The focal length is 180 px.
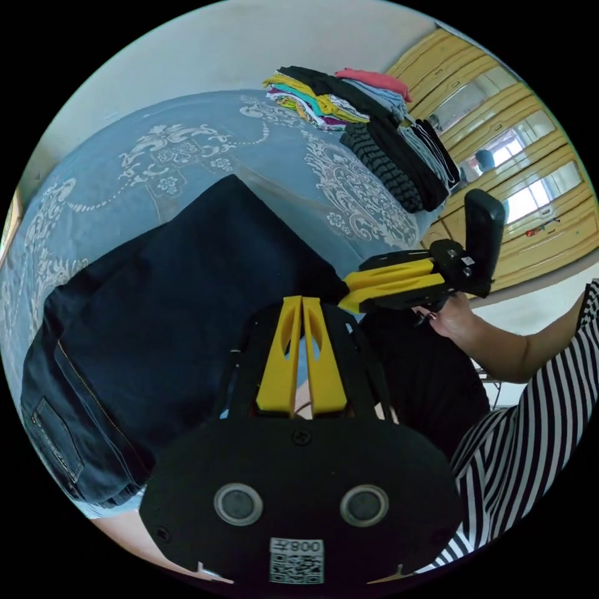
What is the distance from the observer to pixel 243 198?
299mm

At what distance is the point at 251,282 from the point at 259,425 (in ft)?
0.88

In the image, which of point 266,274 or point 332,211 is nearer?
point 266,274

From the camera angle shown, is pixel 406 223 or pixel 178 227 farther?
pixel 406 223

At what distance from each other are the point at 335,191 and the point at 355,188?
113mm

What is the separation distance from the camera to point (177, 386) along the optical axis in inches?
8.73

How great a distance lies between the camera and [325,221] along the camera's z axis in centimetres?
43.6

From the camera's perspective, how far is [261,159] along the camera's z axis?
421mm

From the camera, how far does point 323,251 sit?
0.41 metres

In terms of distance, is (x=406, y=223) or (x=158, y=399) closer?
(x=158, y=399)

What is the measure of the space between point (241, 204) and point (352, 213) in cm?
34.1

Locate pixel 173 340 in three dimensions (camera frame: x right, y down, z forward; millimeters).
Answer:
(-207, 58, 238)

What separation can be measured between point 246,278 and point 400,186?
0.76 metres

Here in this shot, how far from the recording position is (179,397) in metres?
0.22

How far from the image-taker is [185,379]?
230 millimetres

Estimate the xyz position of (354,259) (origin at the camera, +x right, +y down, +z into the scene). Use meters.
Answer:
(0.139, -0.117, 0.436)

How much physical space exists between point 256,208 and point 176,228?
0.17 meters

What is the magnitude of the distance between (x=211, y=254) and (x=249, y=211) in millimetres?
111

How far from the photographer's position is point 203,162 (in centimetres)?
35.3

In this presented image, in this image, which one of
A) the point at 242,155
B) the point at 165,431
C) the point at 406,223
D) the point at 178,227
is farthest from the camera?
the point at 406,223

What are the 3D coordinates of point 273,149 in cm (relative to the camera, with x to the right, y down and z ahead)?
(-9.2, -52.6, 45.2)

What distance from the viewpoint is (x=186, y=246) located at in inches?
10.90

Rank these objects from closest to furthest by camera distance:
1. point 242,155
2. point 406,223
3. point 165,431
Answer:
point 165,431
point 242,155
point 406,223
